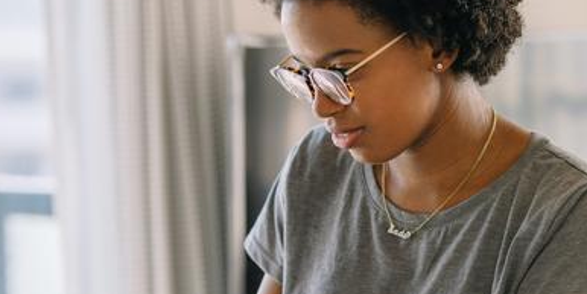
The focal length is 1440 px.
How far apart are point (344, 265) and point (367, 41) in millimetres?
295

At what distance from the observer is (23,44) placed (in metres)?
3.43

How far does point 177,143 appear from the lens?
3072 millimetres

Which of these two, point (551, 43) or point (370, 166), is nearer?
point (370, 166)

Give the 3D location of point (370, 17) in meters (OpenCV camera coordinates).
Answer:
(0.08, -0.14, 1.52)

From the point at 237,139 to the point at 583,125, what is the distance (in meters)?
0.82

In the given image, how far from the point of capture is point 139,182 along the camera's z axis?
3034mm

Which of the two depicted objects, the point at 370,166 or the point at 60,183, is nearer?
the point at 370,166

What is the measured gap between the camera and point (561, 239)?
4.77 ft

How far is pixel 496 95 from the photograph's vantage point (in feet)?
10.3

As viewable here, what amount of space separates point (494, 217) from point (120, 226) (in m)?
1.60

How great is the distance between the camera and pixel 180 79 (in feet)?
10.0

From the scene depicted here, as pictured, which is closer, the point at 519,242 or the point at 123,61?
the point at 519,242

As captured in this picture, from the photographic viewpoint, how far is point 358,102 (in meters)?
1.53

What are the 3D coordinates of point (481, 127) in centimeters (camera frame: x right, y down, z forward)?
(21, -2, 162)

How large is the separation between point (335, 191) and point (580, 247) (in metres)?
0.40

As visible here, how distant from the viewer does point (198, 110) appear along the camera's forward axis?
122 inches

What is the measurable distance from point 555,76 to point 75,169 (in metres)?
1.06

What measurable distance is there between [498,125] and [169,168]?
154 centimetres

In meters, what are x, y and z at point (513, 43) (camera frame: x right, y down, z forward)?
(0.25, -0.12, 1.64)

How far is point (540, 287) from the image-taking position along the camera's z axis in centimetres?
145
